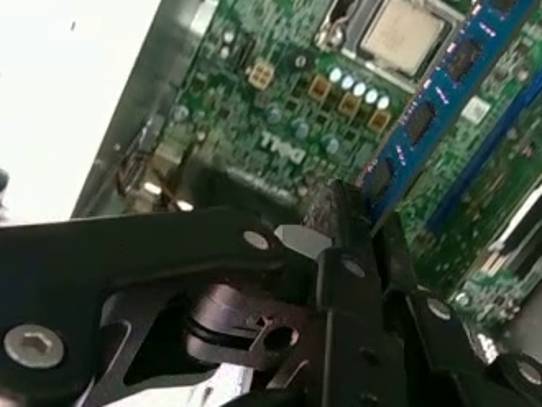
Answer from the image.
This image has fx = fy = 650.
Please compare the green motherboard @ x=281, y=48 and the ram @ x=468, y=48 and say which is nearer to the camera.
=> The ram is nearer the lens.
